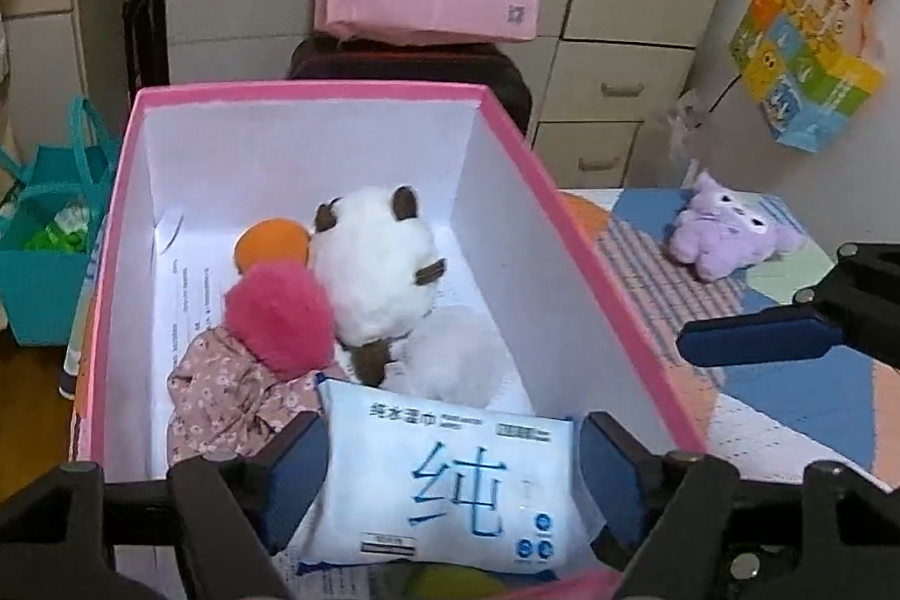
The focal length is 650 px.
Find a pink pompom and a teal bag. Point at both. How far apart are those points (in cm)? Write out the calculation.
Pink pompom: at (277, 306), depth ≈ 29.4 cm
Teal bag: at (39, 283), depth ≈ 76.8 cm
Offset in the image plane ≈ 48.0 cm
Depth offset = 76.8 - 29.4 = 47.4 cm
Total distance = sqrt(offset in the image plane^2 + depth offset^2) = sqrt(48.0^2 + 47.4^2) = 67.5 cm
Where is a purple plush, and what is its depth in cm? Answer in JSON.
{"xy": [718, 236], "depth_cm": 44.1}
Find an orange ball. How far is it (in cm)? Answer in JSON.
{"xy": [277, 240], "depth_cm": 34.9}
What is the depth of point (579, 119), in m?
1.292
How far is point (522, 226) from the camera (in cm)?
33.9
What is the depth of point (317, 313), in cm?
30.6
